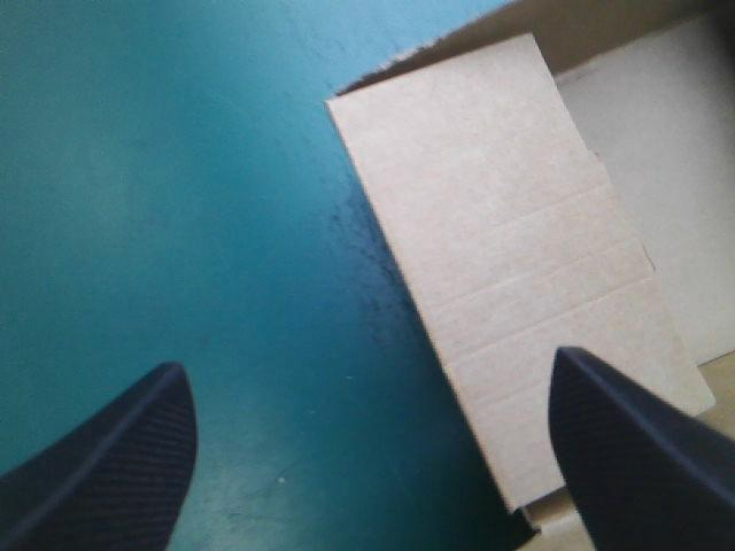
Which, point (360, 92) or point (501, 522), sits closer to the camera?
point (360, 92)

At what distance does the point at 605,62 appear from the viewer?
335mm

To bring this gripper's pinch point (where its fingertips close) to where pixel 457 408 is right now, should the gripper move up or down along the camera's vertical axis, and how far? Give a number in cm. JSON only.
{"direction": "down", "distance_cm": 6.2}

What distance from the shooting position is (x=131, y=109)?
1.228 feet

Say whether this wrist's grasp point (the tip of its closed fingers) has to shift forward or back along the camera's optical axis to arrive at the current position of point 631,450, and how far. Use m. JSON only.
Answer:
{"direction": "back", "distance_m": 0.033}

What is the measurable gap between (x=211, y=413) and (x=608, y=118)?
292 millimetres

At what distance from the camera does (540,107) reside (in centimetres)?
22.4

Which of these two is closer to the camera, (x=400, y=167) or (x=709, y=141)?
(x=400, y=167)

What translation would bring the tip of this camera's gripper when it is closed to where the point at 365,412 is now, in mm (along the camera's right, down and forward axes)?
(0, 66, 214)

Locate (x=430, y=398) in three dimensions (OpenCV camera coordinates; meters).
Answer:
(0.039, 0.088, 0.330)

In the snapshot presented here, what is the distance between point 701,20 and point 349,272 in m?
0.251

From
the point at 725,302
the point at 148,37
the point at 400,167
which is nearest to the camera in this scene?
the point at 400,167

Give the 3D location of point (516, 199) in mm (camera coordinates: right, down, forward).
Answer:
(59, -19, 219)

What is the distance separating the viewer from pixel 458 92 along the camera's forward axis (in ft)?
0.738

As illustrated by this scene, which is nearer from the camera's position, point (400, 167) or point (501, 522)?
point (400, 167)

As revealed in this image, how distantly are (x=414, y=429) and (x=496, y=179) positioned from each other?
17.3 cm

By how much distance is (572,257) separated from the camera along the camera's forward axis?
0.707 ft

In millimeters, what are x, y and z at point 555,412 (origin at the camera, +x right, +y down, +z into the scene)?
(39, 34, 116)

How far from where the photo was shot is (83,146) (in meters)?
0.376

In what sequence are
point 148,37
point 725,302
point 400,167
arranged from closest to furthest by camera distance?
point 400,167 < point 725,302 < point 148,37

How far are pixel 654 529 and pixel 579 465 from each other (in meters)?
0.024

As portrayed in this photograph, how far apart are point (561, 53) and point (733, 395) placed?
0.631 ft

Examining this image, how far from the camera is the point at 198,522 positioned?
337 millimetres

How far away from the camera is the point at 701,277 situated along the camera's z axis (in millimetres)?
317

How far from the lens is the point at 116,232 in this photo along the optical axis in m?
0.367

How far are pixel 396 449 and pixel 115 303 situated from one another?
0.197 meters

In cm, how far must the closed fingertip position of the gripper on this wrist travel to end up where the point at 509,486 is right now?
11.3
